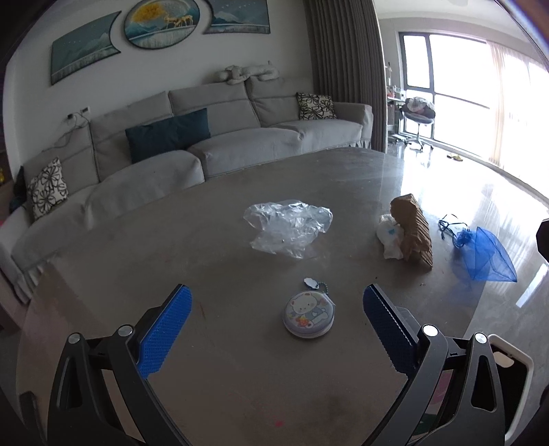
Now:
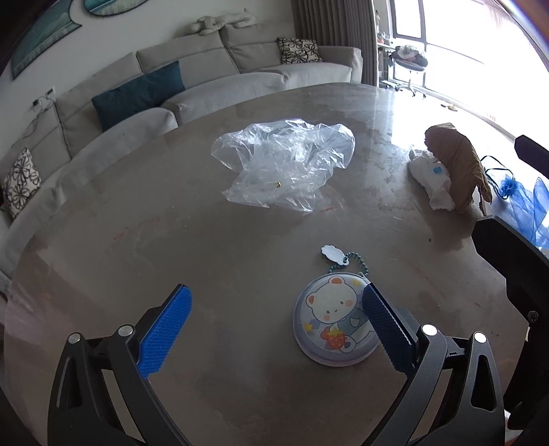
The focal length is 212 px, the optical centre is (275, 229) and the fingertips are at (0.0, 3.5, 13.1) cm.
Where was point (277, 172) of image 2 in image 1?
[282, 234]
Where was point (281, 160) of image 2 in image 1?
[286, 226]
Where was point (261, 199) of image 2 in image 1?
[272, 249]
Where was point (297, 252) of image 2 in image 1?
[290, 280]
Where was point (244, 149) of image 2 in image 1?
[264, 217]
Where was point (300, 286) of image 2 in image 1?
[289, 298]
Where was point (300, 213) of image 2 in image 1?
[294, 259]
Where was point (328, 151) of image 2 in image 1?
[314, 223]
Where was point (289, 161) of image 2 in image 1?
[290, 227]
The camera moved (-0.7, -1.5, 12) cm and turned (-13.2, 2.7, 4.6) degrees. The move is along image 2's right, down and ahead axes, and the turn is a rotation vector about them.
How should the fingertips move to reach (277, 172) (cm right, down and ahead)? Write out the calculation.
Match in image 1: (282, 234)
Lens distortion: too large to triangulate
Depth by eye ≈ 15.6 cm
Right of the camera = (x − centre x) × depth ÷ focal length = (277 − 275) × 15.6 ÷ 212 = 0.1 cm
Down from the camera = (y − centre y) × depth ÷ focal length = (172 − 229) × 15.6 ÷ 212 = -4.2 cm
From the fingertips = (right, down, depth) − fingertips = (0.1, -4.2, 15.6) − (0.0, 3.5, 13.1) = (0.1, -7.7, 2.5) cm
Would closing now pinch that exact spot? no
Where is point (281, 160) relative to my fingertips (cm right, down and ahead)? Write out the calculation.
Match in image 1: (286, 226)
Lens distortion: too large to triangulate
Depth by eye ≈ 15.1 cm
Right of the camera ≈ 0.5 cm
Down from the camera ≈ -5.1 cm
From the fingertips = (right, down, depth) − fingertips = (0.5, -5.1, 15.1) − (0.0, 3.5, 13.1) = (0.5, -8.6, 2.0) cm
Would closing now pinch that exact spot? no
